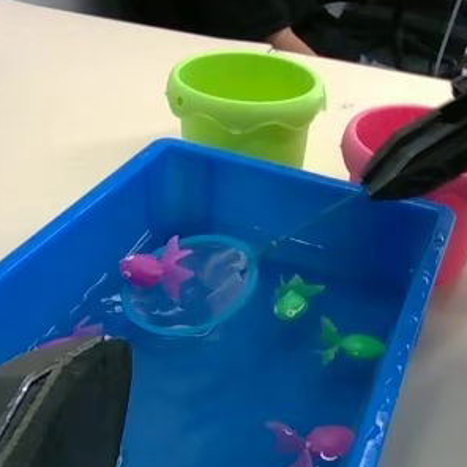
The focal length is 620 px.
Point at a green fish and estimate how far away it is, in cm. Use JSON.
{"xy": [360, 346], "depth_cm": 32.0}
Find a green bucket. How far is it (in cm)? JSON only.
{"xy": [251, 117], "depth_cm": 38.2}
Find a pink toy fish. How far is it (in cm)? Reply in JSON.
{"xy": [142, 268], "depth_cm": 33.0}
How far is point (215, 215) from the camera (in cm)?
37.1
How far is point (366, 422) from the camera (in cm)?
21.3
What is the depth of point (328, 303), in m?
0.350
